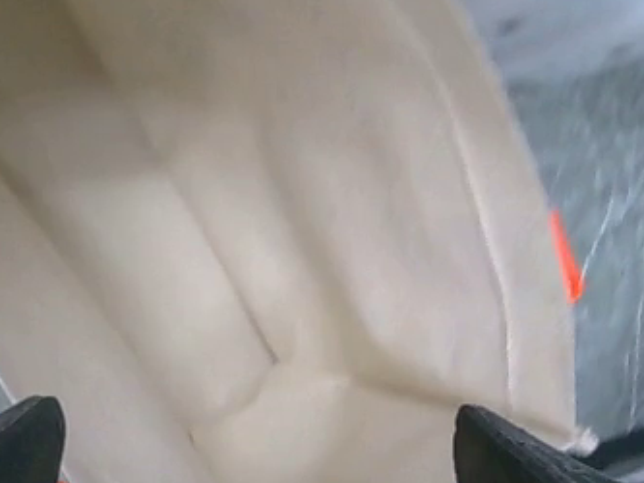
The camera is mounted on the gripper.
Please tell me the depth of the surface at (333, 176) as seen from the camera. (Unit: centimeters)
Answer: ~38.5 cm
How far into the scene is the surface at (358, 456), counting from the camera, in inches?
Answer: ~14.4 in
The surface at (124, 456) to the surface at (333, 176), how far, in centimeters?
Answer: ~18.1 cm
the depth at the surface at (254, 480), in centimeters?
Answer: ~38.6 cm
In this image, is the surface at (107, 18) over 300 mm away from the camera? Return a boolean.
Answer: true
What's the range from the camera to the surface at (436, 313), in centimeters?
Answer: ~34.5 cm
